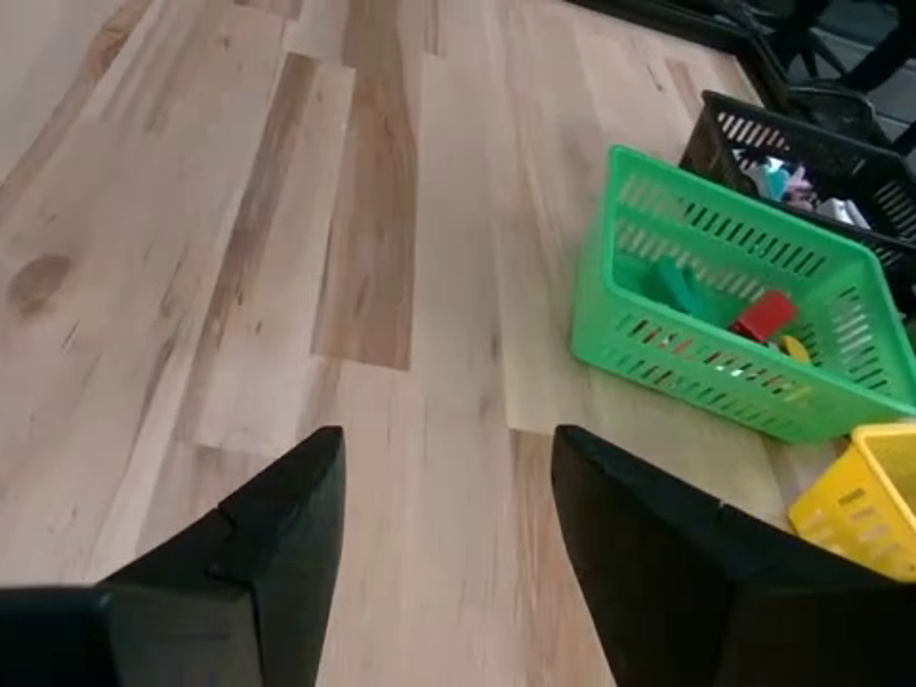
Question: Which half of the photo, left or right, would you crop off to keep the green basket at (750, 249)?
Answer: left

Question: Scanning the photo from its left edge to its right, does the centre come before or after the green basket at (750, 249)?
Answer: before

